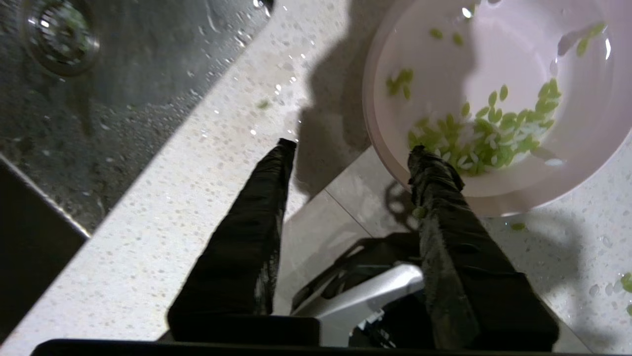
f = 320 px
Pick the nearer of the spot at pixel [418, 55] and the spot at pixel [105, 269].
the spot at pixel [418, 55]

Pick the nearer of the spot at pixel [346, 51] and the spot at pixel [136, 267].
the spot at pixel [346, 51]

Pick the nearer of the spot at pixel [245, 169] and the spot at pixel [101, 247].
the spot at pixel [245, 169]

I need the actual distance from the spot at pixel [101, 247] to the spot at pixel [245, 169], not the on-screen one. (in centimeters)
15.1 cm

Tell me how far it is between the spot at pixel [136, 267] and the spot at pixel [105, 269]. (in centimeters)
3.1 cm

Please estimate how far the spot at pixel [106, 123] lies from the spot at pixel [346, 51]. (in centimeters)
43.2 cm

